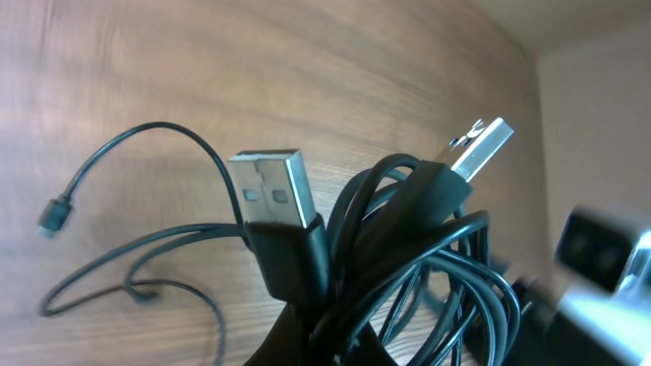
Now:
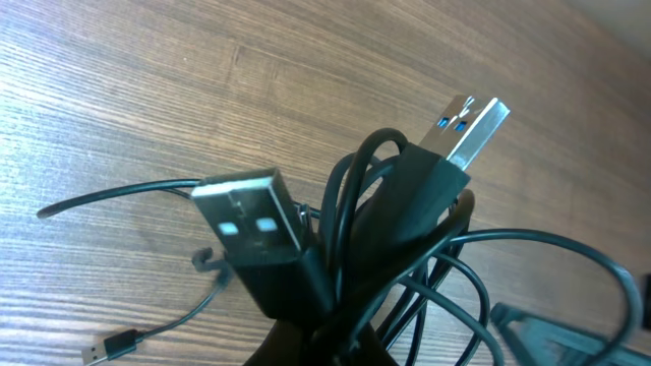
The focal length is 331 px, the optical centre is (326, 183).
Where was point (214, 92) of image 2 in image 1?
[24, 55]
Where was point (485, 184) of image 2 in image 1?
[361, 142]
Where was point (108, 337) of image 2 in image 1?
out of view
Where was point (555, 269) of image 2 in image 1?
hidden
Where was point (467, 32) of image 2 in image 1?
out of view
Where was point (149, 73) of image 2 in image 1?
out of view
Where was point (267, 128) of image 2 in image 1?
[109, 98]
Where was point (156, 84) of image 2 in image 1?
out of view
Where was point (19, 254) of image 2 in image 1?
out of view
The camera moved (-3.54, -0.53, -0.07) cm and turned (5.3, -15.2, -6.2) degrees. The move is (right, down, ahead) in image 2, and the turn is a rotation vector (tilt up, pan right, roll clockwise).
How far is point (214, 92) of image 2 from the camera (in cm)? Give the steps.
Same point in image 1: (24, 55)
Lens distortion: small
Without the rotation = (24, 55) rotated by (-5.3, 15.2, 6.2) degrees = (172, 85)
Parallax in x = 172 - 214 = -42 px
Pixels from centre = 172 - 326 = -154 px
Depth = (focal length * move right - pixels from centre * move ahead) / parallax = (331 * (-3.54) - (-154) * (-0.07)) / (-42) = (-1171.74 - 10.78) / (-42) = -1182.52 / (-42) = 28.2 cm
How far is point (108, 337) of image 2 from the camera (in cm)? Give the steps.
Same point in image 1: out of view, so can't triangulate
Depth ≈ 22.5 cm
